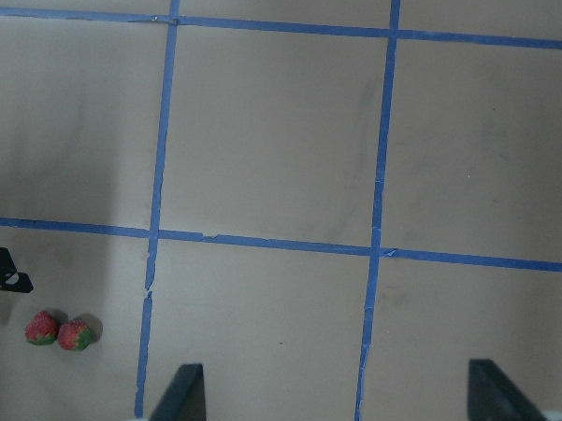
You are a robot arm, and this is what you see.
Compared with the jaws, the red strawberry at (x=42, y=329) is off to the left.
